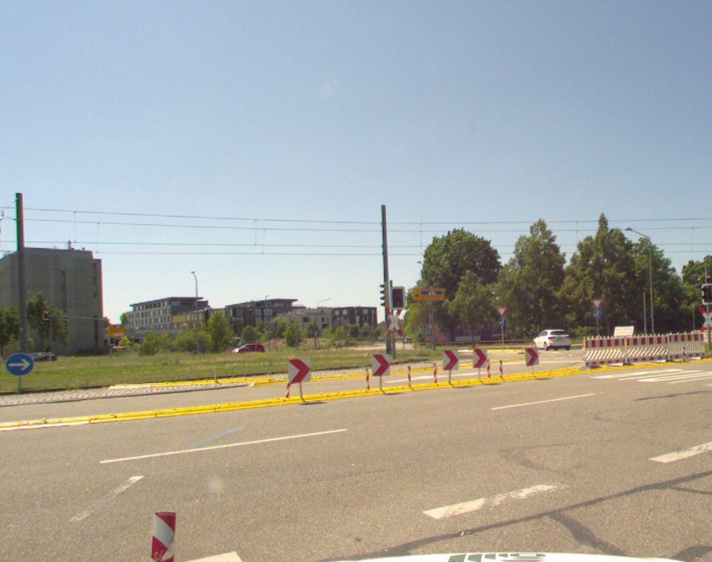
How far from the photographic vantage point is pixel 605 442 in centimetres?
705

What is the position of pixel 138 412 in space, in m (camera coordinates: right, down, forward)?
(-3.80, 2.41, 12.01)

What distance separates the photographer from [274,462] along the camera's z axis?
7160mm

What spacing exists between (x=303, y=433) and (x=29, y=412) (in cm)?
729

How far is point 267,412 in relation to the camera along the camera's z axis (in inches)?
449

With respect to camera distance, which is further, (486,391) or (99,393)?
(99,393)

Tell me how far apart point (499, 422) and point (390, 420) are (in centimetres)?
188

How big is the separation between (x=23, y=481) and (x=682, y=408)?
30.1ft

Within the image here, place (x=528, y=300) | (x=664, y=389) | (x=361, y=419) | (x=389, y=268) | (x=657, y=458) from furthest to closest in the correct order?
(x=528, y=300) > (x=389, y=268) > (x=664, y=389) > (x=361, y=419) > (x=657, y=458)

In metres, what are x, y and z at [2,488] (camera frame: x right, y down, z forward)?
(-3.41, 2.09, 6.83)

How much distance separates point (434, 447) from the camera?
289 inches

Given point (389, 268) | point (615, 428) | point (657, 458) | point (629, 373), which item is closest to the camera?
point (657, 458)

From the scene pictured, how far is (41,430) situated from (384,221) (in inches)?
1029

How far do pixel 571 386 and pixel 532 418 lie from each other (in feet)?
16.8

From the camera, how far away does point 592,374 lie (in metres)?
16.2

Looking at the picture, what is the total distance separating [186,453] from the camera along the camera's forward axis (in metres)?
8.06

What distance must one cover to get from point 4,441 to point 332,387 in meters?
7.27

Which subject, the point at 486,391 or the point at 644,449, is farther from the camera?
the point at 486,391

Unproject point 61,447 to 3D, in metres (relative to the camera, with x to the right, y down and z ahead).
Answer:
(-3.82, 2.27, 9.07)

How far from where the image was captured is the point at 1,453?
9.06 m

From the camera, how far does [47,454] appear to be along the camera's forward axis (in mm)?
8656

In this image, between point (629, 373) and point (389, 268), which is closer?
point (629, 373)

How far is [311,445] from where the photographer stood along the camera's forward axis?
8.05 metres
